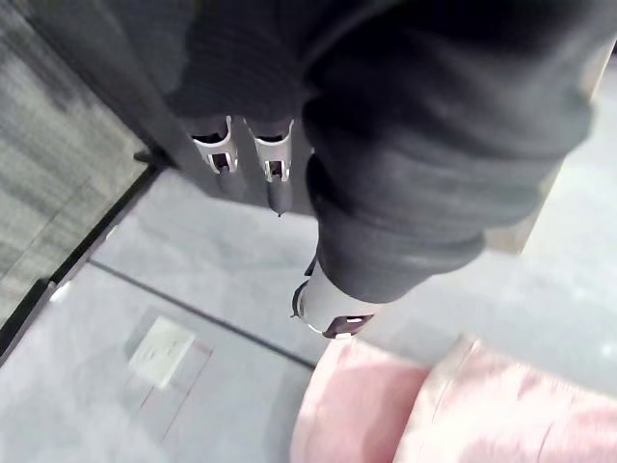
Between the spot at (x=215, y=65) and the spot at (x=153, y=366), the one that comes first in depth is the spot at (x=215, y=65).
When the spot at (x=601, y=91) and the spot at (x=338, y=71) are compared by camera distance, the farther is the spot at (x=601, y=91).
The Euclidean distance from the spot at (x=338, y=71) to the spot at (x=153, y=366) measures 17 inches.
